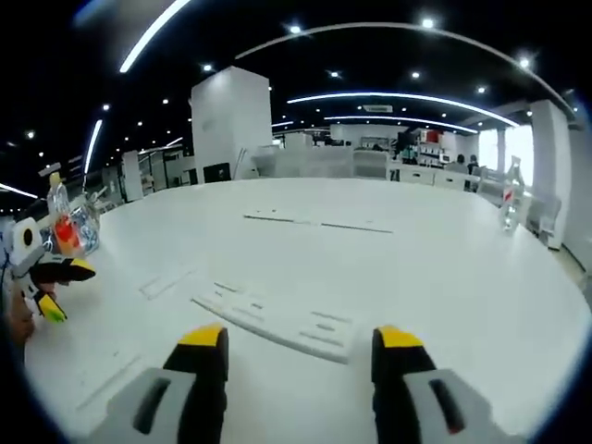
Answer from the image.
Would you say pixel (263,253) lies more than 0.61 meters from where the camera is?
No.
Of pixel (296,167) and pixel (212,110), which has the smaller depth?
Pixel (296,167).
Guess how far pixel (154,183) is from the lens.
4.815 meters.
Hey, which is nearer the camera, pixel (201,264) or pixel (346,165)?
Pixel (201,264).
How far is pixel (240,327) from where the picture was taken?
0.146 meters.
